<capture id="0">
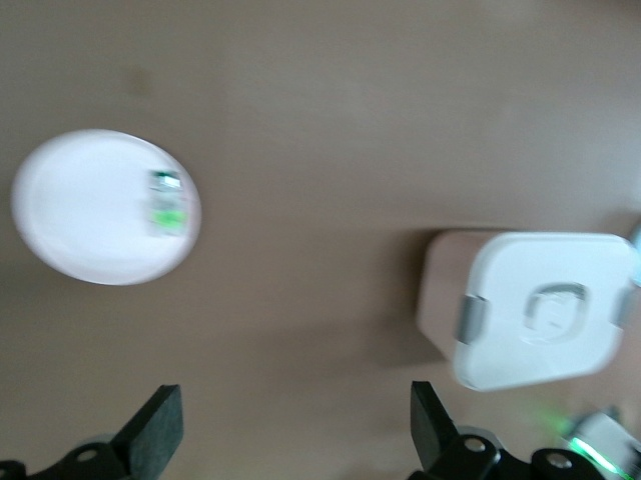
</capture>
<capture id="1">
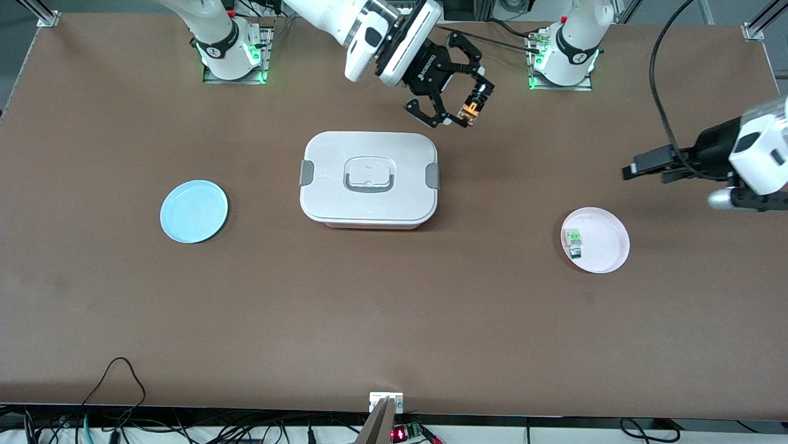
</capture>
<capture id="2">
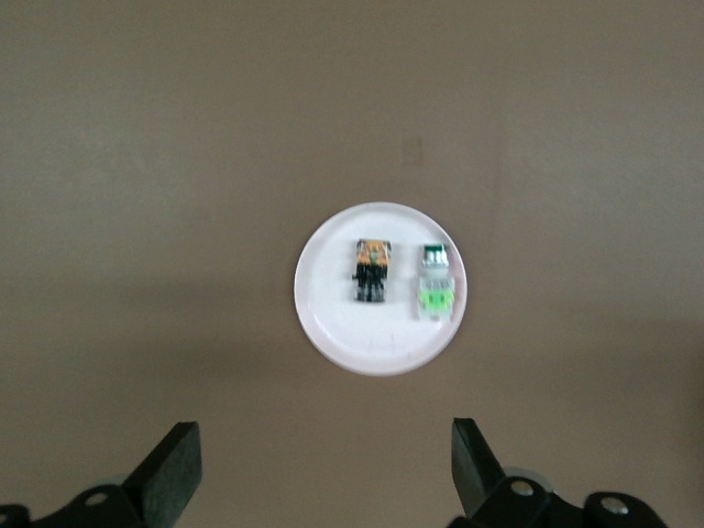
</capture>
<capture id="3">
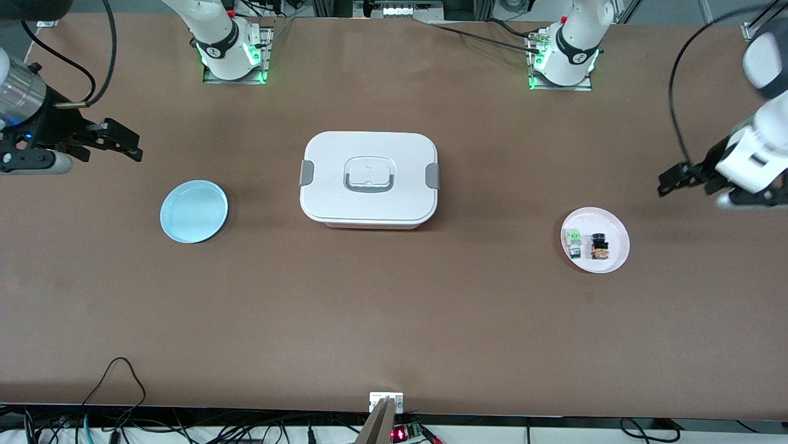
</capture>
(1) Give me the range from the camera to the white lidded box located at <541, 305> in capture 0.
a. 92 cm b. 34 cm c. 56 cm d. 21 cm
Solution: c
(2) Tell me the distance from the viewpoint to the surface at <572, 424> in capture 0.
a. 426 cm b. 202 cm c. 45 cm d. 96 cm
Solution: d
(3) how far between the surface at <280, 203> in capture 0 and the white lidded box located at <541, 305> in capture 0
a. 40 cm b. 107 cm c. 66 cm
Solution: a
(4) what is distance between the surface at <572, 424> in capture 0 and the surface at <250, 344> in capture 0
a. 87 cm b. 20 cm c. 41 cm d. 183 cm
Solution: a
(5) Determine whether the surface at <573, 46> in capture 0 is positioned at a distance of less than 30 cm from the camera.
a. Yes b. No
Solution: b
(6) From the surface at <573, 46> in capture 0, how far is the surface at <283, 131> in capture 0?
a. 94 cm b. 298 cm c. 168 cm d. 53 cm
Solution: d
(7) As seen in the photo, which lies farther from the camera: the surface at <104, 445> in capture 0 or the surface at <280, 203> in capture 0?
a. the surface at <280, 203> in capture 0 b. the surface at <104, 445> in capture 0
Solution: a
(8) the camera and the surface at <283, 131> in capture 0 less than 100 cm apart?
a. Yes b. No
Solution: a
